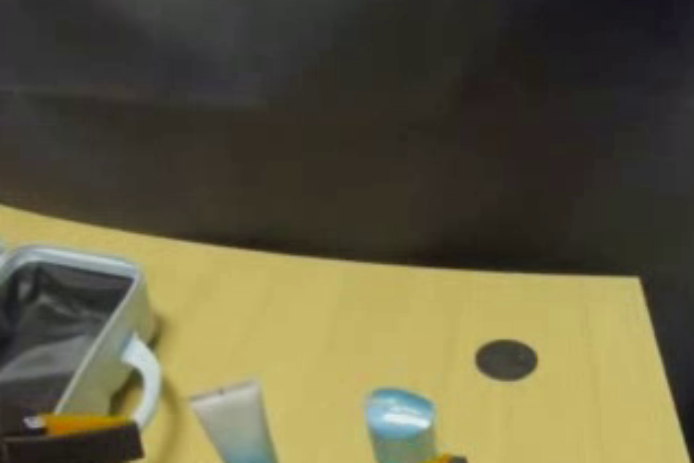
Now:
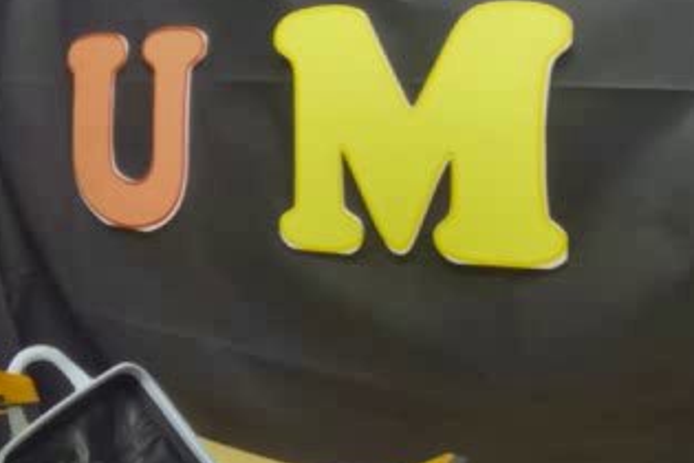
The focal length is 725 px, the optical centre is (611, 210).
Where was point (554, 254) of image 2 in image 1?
out of view
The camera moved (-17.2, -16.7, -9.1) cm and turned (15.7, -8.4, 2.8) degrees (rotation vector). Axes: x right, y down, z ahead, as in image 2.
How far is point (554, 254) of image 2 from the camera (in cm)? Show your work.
Same point in image 1: out of view, so can't triangulate
Depth ≈ 81.5 cm
